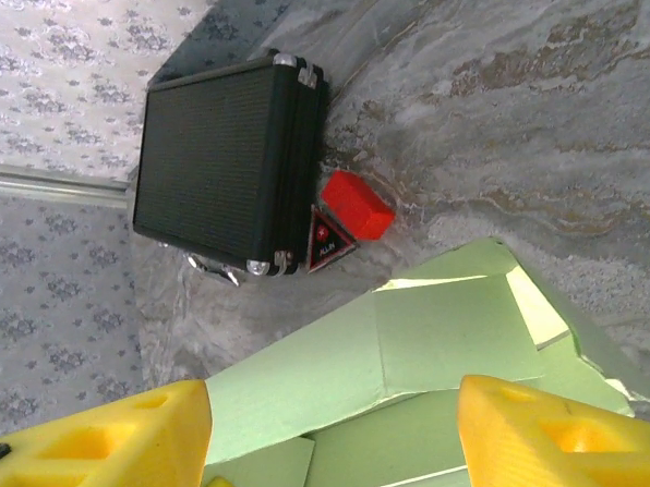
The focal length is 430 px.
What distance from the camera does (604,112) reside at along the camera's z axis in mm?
257

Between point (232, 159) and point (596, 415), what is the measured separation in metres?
0.393

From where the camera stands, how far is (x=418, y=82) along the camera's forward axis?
35.2 cm

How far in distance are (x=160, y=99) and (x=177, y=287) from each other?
10.32 inches

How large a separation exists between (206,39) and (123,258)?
449mm

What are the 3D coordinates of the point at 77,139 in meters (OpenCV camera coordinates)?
(-0.385, -0.162, 0.660)

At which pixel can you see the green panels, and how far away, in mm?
[416,348], 137 mm

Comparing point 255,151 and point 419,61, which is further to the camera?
point 255,151

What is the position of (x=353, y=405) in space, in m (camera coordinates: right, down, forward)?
(0.009, 0.050, 0.132)

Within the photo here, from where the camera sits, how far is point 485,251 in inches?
5.67

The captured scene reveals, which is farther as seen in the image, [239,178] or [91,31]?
[91,31]

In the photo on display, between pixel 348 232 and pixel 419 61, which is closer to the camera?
pixel 419 61

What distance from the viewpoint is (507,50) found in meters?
0.301

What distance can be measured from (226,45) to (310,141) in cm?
23.5

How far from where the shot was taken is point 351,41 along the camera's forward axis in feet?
1.335

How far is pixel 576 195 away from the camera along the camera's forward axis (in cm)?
26.6

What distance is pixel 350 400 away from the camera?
13.3cm

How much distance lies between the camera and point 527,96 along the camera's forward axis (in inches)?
11.40

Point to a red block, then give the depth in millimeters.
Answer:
[357,204], 354 millimeters
